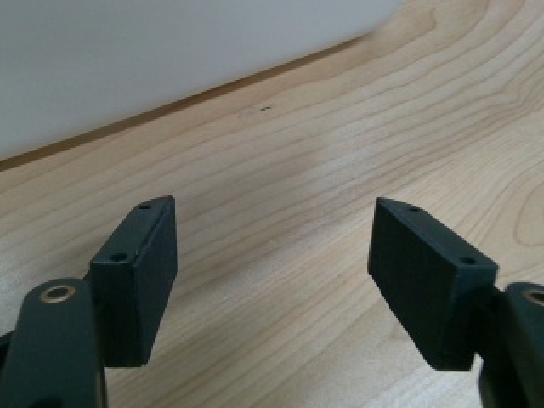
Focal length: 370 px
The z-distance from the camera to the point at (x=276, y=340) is 5.1 inches.
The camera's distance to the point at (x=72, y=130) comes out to 5.3 inches.
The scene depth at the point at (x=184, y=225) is 5.5 inches.
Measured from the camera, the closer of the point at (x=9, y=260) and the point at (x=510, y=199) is the point at (x=9, y=260).
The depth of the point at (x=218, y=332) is 4.9 inches.
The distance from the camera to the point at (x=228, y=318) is 5.0 inches.
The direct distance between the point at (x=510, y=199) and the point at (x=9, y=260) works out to 8.2 inches.
